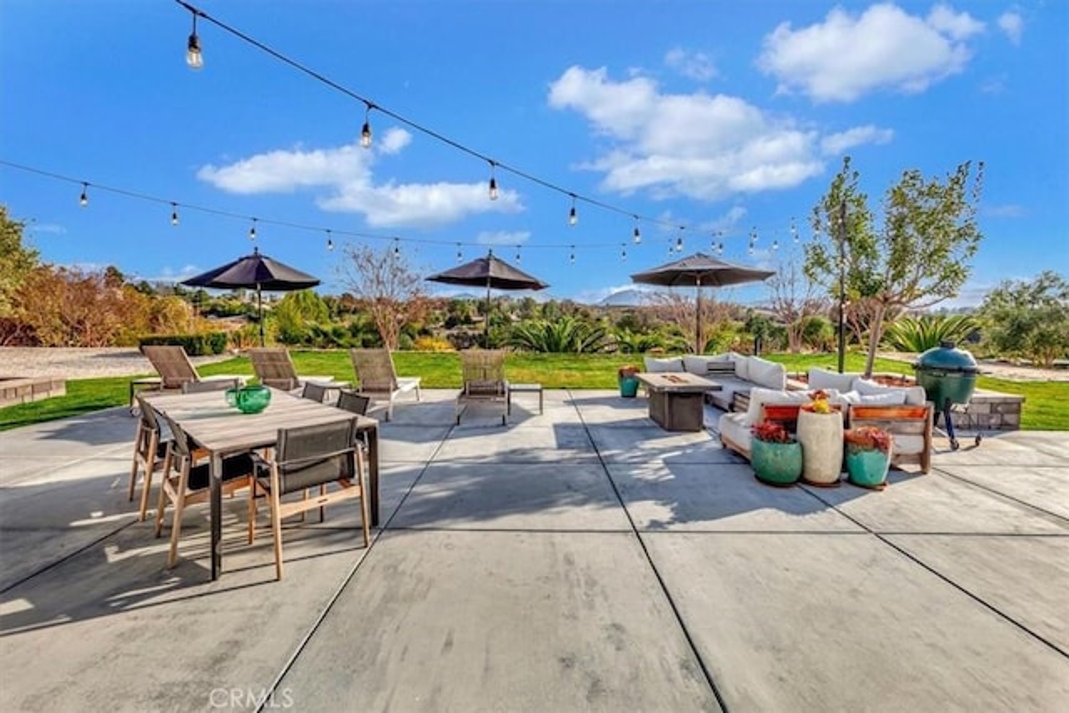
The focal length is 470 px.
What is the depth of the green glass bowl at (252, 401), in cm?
335.2
